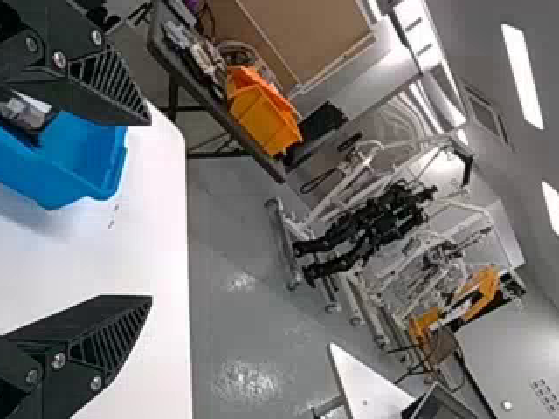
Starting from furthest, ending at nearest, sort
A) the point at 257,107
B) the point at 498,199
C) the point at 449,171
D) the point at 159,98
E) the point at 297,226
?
the point at 498,199
the point at 449,171
the point at 297,226
the point at 159,98
the point at 257,107

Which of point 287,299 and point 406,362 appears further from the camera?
point 406,362

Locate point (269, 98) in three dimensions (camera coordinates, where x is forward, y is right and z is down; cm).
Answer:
(149.3, -3.8, -43.8)

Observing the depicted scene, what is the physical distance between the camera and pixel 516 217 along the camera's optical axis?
264.51 inches

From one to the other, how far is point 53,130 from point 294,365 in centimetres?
221.8

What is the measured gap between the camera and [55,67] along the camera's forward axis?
12.2 cm

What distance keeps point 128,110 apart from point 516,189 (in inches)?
266.29

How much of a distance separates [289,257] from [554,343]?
763.6cm

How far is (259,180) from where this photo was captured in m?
4.123

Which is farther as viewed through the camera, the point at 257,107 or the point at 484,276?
the point at 484,276

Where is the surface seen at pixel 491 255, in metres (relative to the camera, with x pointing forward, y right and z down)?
(6.811, 3.844, 0.839)

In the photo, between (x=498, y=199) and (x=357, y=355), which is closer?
(x=357, y=355)

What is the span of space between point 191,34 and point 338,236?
6.706ft

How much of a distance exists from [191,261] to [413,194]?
185.4 cm

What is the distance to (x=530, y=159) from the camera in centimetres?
470.5

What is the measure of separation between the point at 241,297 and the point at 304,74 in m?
2.317

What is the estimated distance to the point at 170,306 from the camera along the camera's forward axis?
507mm

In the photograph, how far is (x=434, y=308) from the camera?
605.4 centimetres

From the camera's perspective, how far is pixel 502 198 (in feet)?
21.609

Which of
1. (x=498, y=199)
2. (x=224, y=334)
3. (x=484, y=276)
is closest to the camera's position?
(x=224, y=334)

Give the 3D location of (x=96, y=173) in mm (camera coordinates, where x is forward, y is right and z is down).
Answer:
(441, -212, -42)

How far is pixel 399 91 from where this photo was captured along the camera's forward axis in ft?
15.746

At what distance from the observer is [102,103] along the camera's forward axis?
150 mm
